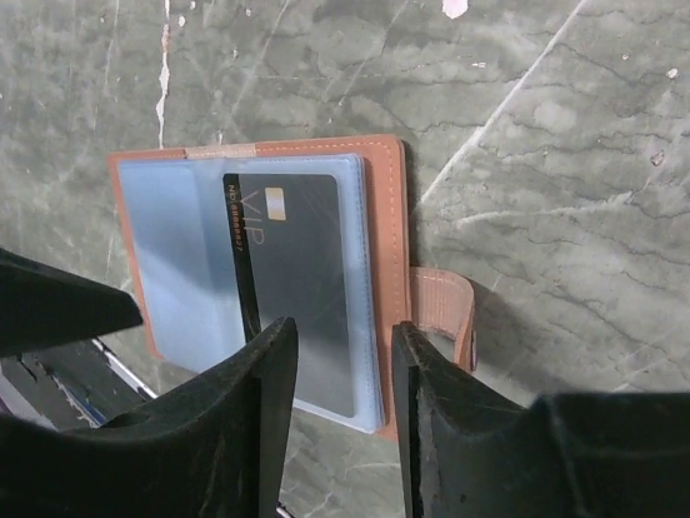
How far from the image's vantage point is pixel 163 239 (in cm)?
21.6

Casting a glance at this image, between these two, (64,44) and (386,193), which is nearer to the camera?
(386,193)

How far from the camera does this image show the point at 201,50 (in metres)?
0.187

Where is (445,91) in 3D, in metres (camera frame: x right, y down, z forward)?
(0.028, -0.046, 0.135)

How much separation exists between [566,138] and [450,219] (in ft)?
0.127

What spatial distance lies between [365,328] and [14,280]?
4.47 inches

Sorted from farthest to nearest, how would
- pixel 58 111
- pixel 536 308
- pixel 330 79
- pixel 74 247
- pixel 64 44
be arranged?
pixel 74 247
pixel 58 111
pixel 64 44
pixel 330 79
pixel 536 308

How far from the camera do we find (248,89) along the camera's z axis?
0.586 ft

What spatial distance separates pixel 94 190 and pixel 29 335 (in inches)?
4.38

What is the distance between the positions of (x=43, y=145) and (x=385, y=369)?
23.8 cm

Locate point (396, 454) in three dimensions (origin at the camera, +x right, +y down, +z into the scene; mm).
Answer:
(20, 74, 182)

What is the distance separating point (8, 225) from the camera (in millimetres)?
342

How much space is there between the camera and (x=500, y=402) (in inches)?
3.21

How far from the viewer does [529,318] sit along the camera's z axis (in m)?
0.138

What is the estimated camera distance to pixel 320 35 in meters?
0.154

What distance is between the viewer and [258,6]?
0.166 metres

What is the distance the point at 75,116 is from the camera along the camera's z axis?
0.828 feet

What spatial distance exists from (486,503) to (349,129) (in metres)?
0.125

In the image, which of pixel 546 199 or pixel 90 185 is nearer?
pixel 546 199

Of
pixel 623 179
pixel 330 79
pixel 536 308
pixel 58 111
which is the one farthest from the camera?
pixel 58 111

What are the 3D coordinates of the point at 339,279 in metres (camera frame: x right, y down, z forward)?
(-0.002, 0.007, 0.161)

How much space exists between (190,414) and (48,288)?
0.364ft

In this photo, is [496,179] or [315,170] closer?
[496,179]
